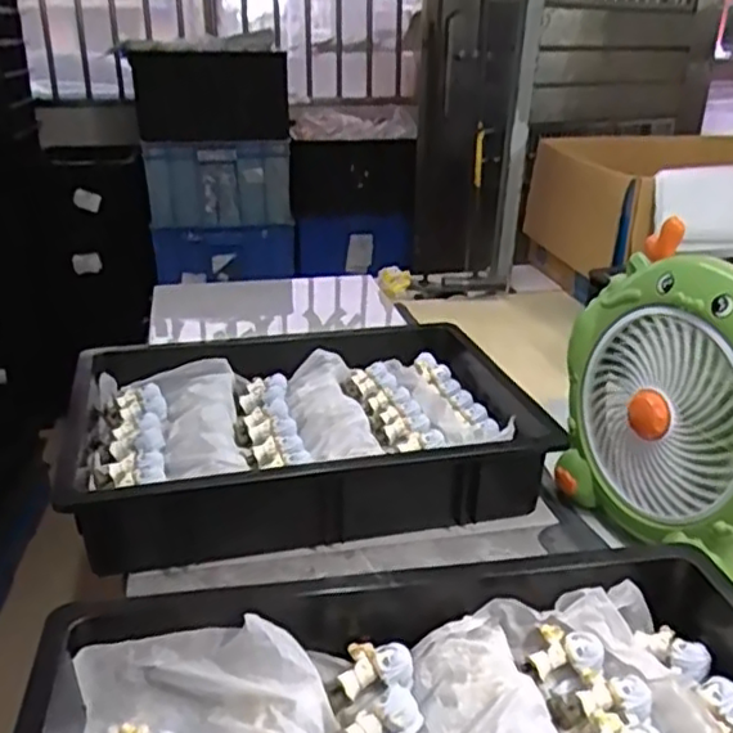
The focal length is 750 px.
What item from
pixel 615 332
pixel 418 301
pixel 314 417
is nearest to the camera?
pixel 615 332

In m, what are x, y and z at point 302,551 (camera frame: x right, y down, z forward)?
(-0.058, 0.168, 0.683)

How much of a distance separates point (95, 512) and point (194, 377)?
0.35 m

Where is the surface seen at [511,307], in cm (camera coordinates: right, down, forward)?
(26.1, -10.6, 135.8)

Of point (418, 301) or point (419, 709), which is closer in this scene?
point (419, 709)

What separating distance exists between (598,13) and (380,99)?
94.2 cm

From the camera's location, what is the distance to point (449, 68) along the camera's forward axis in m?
1.85

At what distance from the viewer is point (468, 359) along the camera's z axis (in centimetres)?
93.9

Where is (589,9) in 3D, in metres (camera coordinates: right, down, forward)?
(0.610, -0.975, 2.056)

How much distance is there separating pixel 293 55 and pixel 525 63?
1.69m

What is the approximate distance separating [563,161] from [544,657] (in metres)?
1.01

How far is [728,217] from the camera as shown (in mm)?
1068

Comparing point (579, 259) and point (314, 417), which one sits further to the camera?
point (579, 259)

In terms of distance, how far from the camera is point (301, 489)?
0.64m

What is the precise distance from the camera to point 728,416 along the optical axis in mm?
579

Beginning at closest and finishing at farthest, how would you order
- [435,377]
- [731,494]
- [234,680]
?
1. [234,680]
2. [731,494]
3. [435,377]

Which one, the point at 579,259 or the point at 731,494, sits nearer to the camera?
the point at 731,494

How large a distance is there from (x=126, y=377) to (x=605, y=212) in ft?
3.01

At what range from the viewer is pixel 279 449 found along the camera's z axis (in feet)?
2.48

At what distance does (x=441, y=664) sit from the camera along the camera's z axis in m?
0.48

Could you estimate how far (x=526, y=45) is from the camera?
108.8 centimetres

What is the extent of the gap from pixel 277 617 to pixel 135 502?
0.18m

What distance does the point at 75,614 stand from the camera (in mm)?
463
